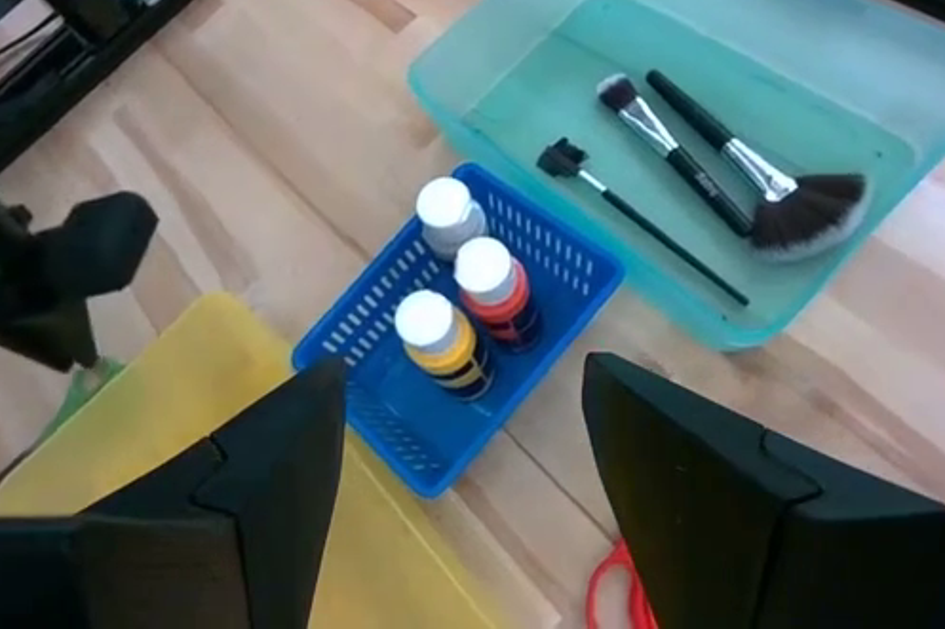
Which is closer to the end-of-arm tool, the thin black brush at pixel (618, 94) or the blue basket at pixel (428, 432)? The blue basket.
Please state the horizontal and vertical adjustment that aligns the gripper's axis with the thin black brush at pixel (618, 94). Right by 0.118 m, up by 0.031 m.
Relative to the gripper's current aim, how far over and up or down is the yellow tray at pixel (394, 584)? Left by 0.024 m, down by 0.217 m.
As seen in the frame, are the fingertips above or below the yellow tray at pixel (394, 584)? Above.
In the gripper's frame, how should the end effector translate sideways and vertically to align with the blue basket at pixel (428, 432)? Left by 0.005 m, down by 0.151 m.
